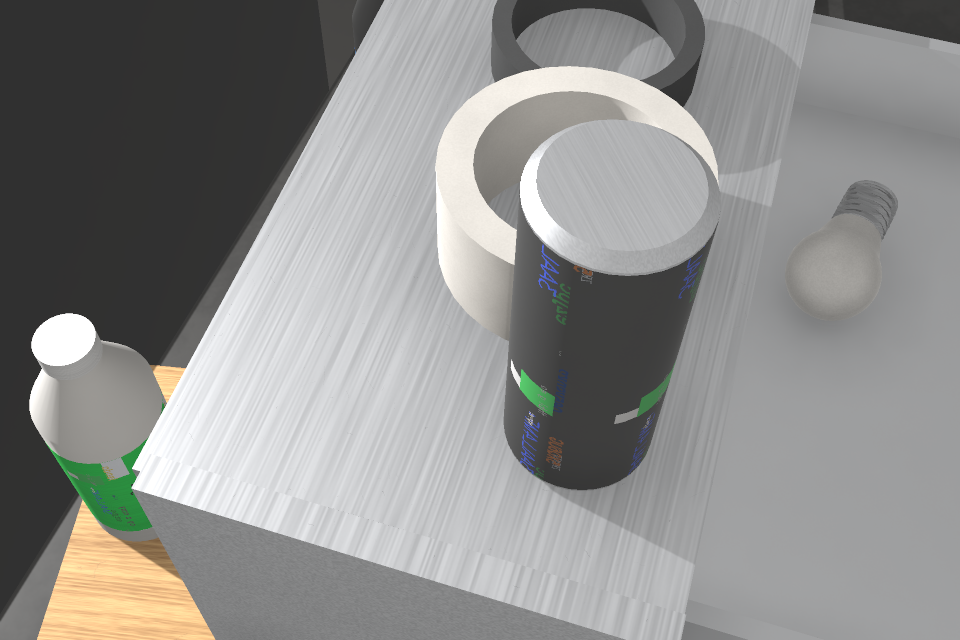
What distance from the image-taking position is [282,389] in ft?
1.345

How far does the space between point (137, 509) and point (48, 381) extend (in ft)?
0.359

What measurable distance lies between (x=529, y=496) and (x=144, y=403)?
0.867 ft

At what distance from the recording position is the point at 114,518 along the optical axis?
63.2 cm

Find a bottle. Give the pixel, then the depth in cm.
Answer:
(96, 417), 55.5 cm

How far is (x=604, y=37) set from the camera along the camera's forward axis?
518 millimetres

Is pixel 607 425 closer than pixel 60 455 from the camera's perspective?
Yes

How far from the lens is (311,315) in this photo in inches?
16.87

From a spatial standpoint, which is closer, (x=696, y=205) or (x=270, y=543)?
(x=696, y=205)

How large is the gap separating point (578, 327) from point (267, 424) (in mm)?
147

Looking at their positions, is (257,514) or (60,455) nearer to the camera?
(257,514)

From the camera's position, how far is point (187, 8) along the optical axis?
123.2 cm

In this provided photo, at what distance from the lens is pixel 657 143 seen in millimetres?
300

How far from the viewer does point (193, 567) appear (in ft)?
1.440

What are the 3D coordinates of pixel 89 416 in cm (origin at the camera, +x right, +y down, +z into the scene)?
(-19.3, 4.8, 55.3)

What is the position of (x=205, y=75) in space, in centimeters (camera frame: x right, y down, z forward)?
(-32.3, -28.8, 131.7)

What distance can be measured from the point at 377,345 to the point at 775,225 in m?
0.241

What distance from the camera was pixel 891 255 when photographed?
1.812ft
